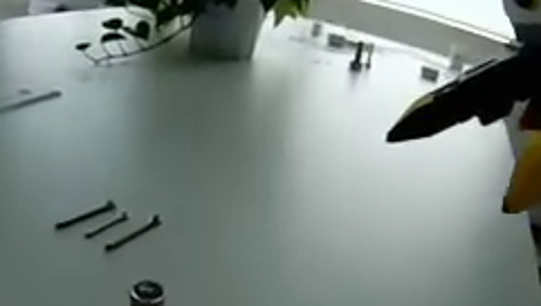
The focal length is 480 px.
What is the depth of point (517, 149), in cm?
215.2
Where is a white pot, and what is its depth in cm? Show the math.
Location: (225, 28)
Edge pixels: (191, 29), (259, 29)
Apparent size = 259 − 191 = 68 px
Real size ≈ 12.9 cm
Distance = focal length × real size / apparent size = 480 × 12.9 / 68 = 91.1 cm
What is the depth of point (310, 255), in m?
0.334
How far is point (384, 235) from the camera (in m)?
0.376
